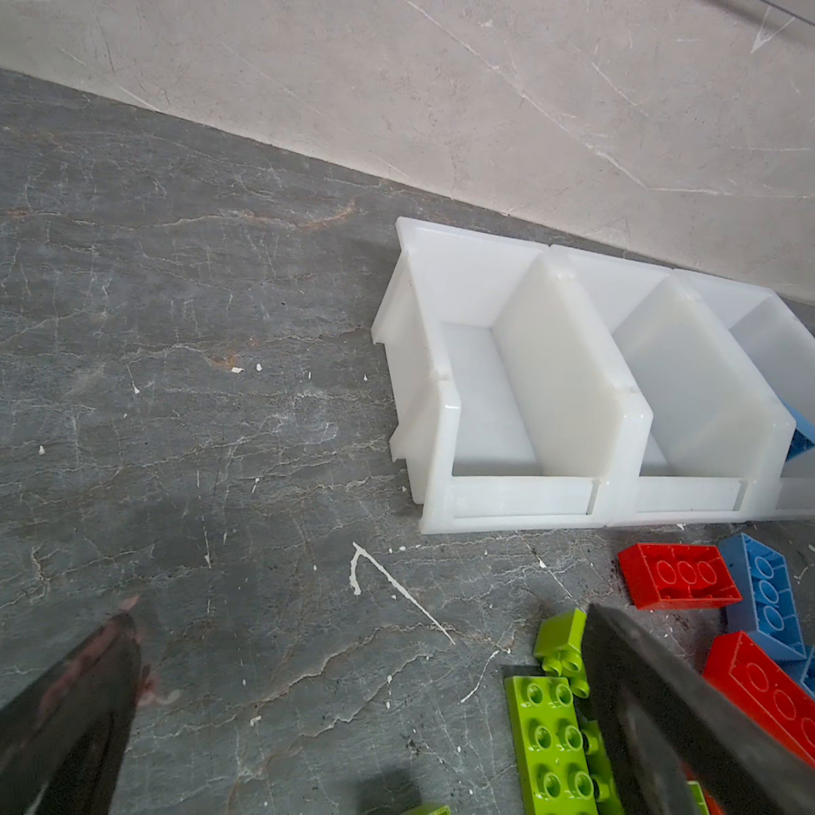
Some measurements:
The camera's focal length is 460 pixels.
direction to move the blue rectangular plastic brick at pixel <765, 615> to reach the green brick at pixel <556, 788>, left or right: left
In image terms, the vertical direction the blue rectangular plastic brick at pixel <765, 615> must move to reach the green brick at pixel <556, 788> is down.
